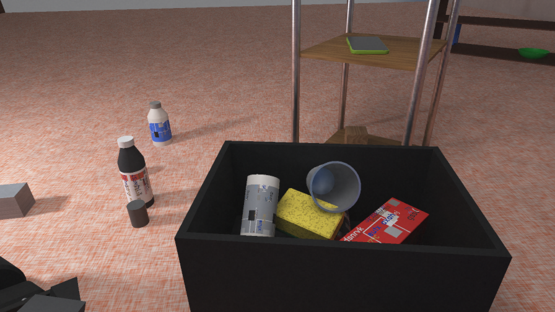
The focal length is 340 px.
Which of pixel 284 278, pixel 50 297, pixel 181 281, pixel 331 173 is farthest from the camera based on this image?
pixel 331 173

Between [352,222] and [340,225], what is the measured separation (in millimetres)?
158

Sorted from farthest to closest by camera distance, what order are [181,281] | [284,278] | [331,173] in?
[331,173] > [181,281] > [284,278]

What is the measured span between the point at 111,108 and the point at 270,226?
103.2 cm

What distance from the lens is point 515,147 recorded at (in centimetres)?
94.2

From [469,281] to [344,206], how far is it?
188 mm

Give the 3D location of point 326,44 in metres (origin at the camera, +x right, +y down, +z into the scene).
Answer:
(0.111, -0.254, 0.774)

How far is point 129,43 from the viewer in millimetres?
2374

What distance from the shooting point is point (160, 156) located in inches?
36.76

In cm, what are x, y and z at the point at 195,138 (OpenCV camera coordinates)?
(-24.8, -5.2, 102.5)

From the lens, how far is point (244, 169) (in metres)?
0.644

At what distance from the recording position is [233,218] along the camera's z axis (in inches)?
26.51

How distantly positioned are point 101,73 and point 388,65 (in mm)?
1552

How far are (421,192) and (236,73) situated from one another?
1.221 meters

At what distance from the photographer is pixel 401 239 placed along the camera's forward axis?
0.494m

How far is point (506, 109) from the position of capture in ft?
3.870

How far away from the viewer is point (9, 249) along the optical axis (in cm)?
63.1

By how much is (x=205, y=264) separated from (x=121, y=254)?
10.85 inches

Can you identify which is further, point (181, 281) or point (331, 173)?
point (331, 173)

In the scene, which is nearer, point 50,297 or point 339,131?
point 50,297

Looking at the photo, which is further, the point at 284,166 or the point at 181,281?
the point at 284,166

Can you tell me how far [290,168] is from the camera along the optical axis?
0.632 m

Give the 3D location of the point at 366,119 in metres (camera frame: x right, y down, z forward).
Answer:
(0.297, -0.123, 1.132)
